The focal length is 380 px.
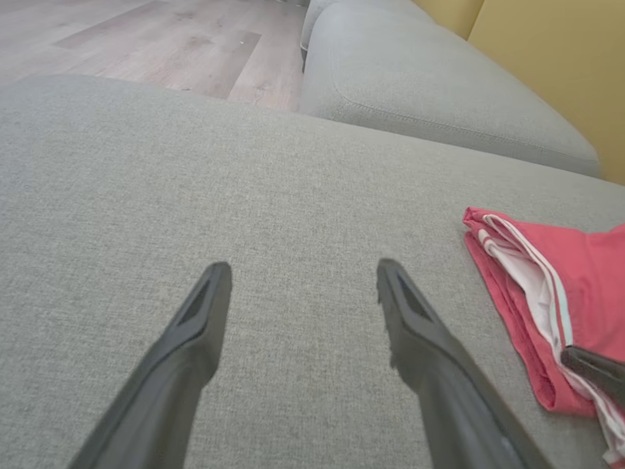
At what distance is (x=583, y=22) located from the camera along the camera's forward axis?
90.4cm

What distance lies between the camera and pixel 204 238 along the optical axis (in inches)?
9.24

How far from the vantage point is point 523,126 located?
702mm

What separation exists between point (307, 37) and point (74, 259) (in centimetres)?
170.7

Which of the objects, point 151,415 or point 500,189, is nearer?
point 151,415

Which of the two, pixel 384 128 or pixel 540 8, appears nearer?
pixel 384 128

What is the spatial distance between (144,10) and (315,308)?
8.257 ft

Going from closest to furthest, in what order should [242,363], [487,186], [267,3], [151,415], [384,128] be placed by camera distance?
1. [151,415]
2. [242,363]
3. [487,186]
4. [384,128]
5. [267,3]

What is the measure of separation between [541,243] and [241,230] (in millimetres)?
211

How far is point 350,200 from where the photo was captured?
299 millimetres

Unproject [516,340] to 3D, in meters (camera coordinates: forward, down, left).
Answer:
(0.222, 0.063, -0.121)

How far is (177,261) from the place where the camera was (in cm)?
21.7

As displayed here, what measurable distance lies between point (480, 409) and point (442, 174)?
0.34 meters

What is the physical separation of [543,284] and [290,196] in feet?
0.58

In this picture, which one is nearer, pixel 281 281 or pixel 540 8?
pixel 281 281

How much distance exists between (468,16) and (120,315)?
5.993 ft

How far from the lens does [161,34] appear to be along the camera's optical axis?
1.80 m

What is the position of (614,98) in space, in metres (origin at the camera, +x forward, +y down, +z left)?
(0.770, -0.281, -0.622)

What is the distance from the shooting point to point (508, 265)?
0.800ft

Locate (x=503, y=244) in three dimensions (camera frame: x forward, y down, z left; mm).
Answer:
(254, 7, -128)

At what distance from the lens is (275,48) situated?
6.712ft

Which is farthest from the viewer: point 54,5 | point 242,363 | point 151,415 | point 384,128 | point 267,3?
point 267,3

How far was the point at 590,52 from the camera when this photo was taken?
861 mm
